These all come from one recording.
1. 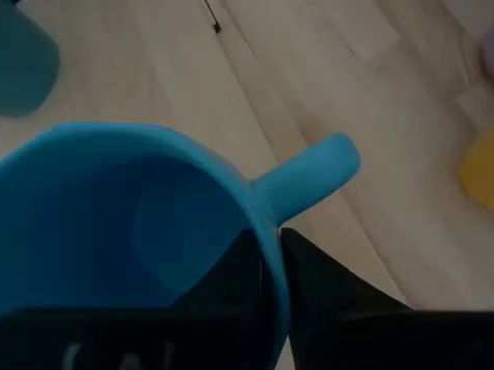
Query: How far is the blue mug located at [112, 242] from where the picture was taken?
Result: roughly 138 mm
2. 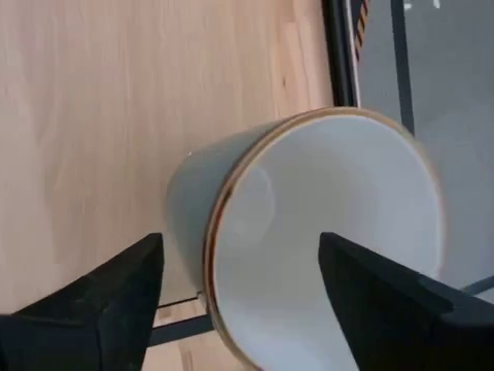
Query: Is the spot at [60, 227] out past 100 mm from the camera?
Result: yes
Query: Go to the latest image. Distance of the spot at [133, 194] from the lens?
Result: roughly 199 mm
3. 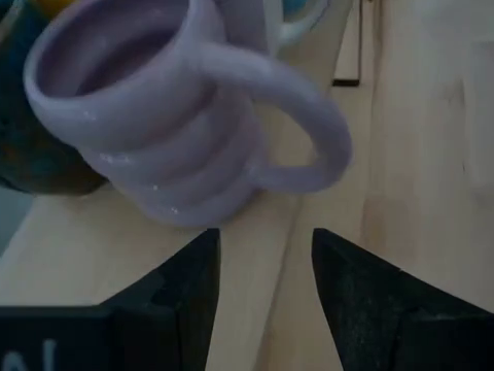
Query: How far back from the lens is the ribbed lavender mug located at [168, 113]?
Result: roughly 113 mm
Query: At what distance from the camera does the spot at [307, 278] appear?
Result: roughly 304 mm
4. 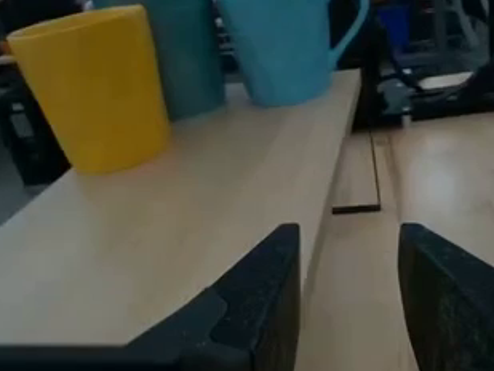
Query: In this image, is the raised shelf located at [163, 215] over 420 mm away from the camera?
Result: no
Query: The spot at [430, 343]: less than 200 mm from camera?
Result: yes
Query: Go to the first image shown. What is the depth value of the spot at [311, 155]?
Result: roughly 93 mm
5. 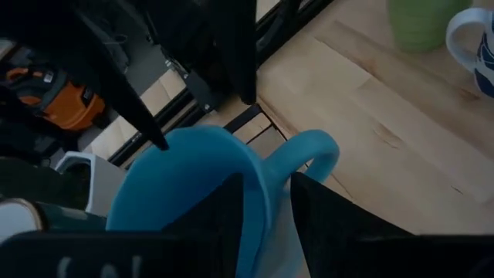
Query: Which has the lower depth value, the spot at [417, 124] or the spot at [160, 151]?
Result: the spot at [160, 151]
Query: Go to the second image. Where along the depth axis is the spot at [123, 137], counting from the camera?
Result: roughly 194 mm
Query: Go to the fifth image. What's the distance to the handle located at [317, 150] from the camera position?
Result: roughly 115 mm
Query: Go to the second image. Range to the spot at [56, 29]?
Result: roughly 173 mm
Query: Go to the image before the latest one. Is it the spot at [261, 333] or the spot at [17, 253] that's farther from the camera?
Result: the spot at [17, 253]
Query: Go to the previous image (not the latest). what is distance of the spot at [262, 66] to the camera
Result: roughly 399 mm
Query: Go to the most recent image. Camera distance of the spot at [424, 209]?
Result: roughly 266 mm
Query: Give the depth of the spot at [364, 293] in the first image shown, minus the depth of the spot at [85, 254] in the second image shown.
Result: -126 mm
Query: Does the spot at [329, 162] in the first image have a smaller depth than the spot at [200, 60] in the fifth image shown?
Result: yes
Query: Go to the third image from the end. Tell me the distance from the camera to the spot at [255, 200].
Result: roughly 189 mm
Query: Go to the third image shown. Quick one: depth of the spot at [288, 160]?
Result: roughly 198 mm
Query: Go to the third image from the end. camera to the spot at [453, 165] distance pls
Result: roughly 324 mm
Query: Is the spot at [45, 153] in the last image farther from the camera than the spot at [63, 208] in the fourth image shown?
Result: yes
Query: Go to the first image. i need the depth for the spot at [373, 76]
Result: roughly 338 mm
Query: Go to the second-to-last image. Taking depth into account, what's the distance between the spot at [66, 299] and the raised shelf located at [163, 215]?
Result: roughly 69 mm
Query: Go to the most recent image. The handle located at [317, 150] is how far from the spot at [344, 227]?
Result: roughly 56 mm
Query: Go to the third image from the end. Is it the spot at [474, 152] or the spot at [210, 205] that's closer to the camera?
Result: the spot at [210, 205]
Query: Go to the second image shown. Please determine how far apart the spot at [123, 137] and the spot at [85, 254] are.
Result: roughly 73 mm
